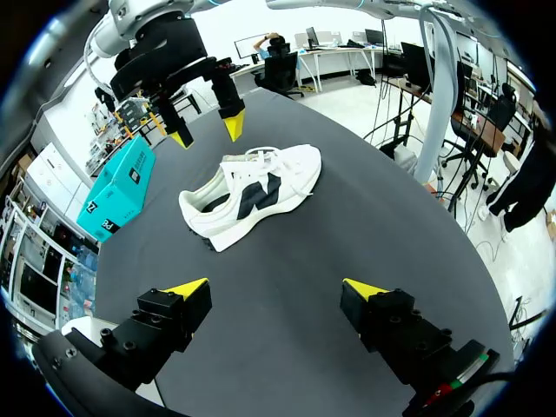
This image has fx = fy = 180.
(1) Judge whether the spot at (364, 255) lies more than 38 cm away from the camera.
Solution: no
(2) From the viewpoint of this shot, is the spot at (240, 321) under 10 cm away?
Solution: no
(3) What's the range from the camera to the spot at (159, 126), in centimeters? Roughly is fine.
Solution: That's 179 cm.
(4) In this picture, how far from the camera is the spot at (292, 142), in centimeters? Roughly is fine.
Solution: Maybe 47 cm.
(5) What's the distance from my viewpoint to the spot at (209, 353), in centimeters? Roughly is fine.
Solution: Its depth is about 22 cm.
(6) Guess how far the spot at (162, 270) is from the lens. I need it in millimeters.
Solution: The camera is 336 mm from the spot at (162, 270).
